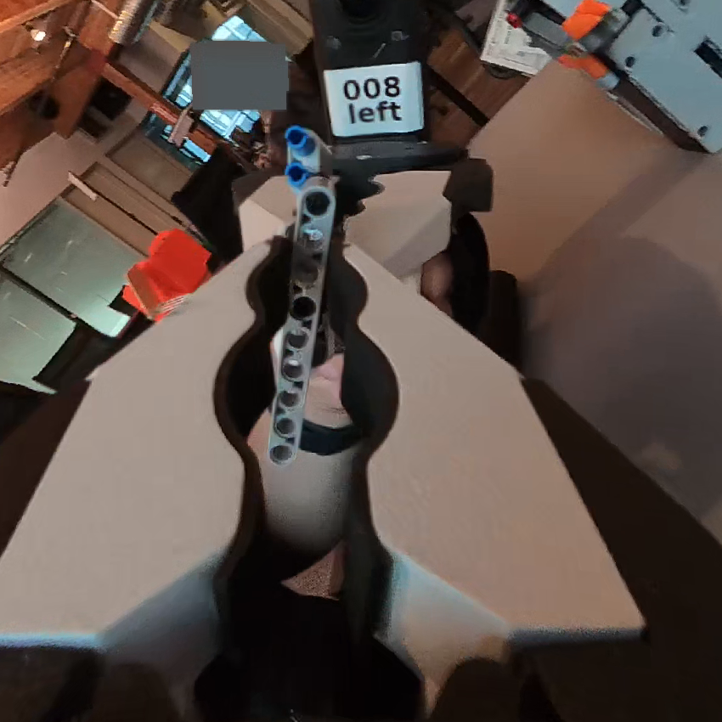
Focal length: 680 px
For this photo, is the grey block assembly seen at (665,20) or the point at (558,643) closer to the camera? Return JSON.
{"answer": "point at (558,643)"}

How much distance separates the camera from the point at (426,496), in metres? A rough figure will do. Return JSON.
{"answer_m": 0.08}

Between the point at (713,90) and the point at (243,493), which is further from where the shot was taken? Return JSON.
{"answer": "point at (713,90)"}

Find the depth of the point at (436,569). Use metres. A rough figure will do. Return JSON.
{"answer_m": 0.07}

Is the point at (618,563) more distant from the camera than 0.044 m? Return JSON.
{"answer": true}

Depth reading at the point at (701,372), in metres? A rough figure will do. Return JSON.
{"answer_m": 0.25}

